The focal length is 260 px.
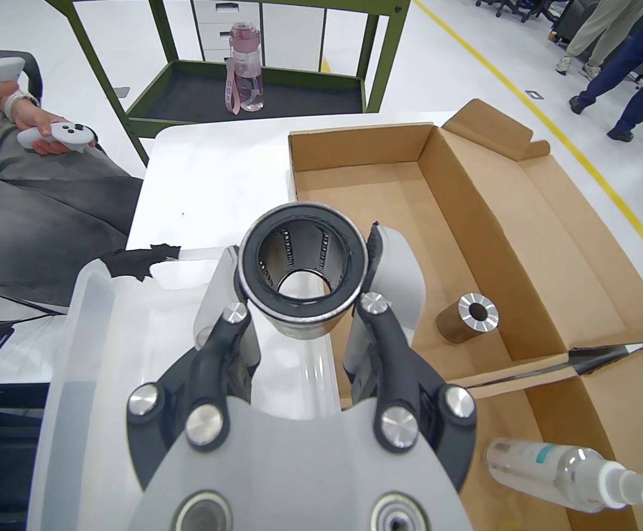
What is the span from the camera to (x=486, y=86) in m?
1.708

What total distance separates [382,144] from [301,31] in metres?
1.675

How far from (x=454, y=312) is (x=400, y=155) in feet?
0.837

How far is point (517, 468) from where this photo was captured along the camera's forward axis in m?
0.198

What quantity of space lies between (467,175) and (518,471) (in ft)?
0.969

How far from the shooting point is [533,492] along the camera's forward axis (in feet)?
0.610

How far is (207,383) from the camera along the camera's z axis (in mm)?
68

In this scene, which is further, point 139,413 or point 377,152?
point 377,152

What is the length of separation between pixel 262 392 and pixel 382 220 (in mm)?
251

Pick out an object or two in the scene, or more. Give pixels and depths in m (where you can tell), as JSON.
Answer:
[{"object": "linear bearing", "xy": [300, 321], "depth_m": 0.100}, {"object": "steel bushing", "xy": [468, 319], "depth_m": 0.247}, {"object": "spray bottle", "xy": [568, 473], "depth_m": 0.157}, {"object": "clear bin", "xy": [83, 307]}]

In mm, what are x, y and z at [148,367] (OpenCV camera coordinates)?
(-179, 105, 263)

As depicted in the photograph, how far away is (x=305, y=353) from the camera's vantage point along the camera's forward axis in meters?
0.277

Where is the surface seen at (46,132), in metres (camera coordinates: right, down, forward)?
(-0.503, -0.240, 0.407)

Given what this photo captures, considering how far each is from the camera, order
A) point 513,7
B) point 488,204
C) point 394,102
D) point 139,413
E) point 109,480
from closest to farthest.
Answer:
point 139,413, point 109,480, point 488,204, point 394,102, point 513,7

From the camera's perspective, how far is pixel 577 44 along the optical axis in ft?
6.167

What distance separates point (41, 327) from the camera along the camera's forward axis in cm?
48.9

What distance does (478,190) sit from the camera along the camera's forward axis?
0.302 m

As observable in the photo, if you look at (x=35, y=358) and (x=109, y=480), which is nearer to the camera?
(x=109, y=480)
